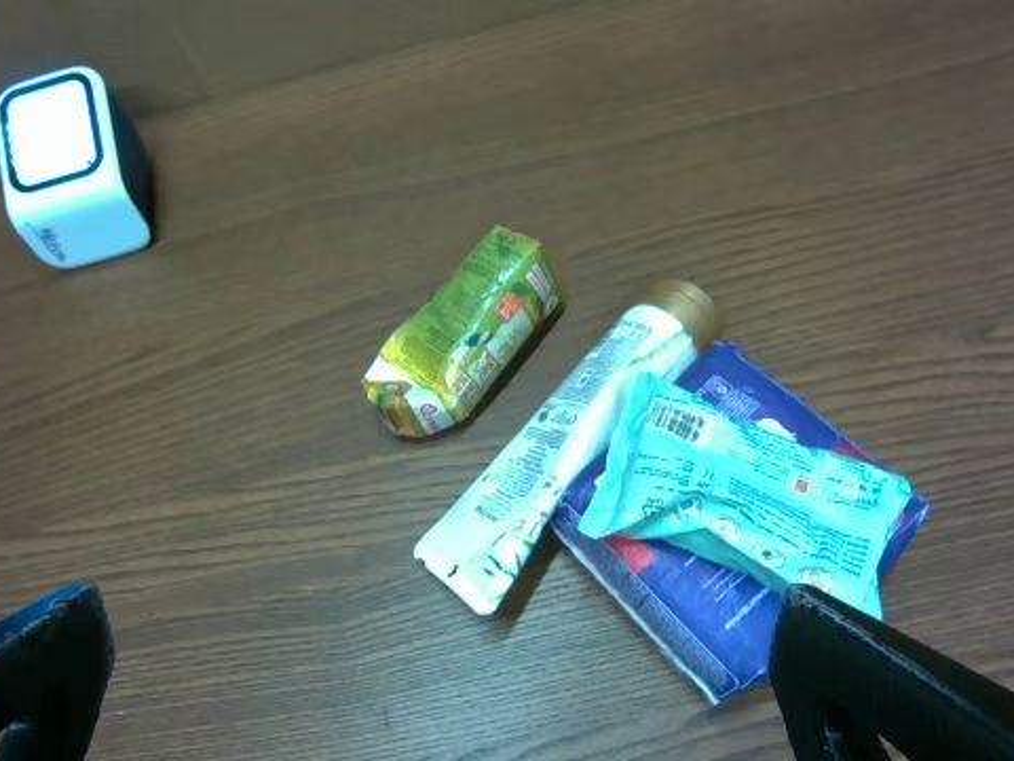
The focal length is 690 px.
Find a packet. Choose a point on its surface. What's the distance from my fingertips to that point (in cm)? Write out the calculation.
Where the fingertips would meet: at (436, 629), depth ≈ 9.5 cm
Packet: at (446, 356), depth ≈ 38.9 cm
Forward = object depth − fingertip depth = 38.9 − 9.5 = 29.4 cm
Right of the fingertips ≈ 0.5 cm
Down from the fingertips ≈ -4.7 cm
Distance = √(forward² + right² + down²) = √(29.4² + 0.5² + (-4.7)²) = 29.8 cm
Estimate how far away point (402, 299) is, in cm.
46.9
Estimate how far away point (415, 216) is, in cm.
50.4
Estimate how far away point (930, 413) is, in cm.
37.0
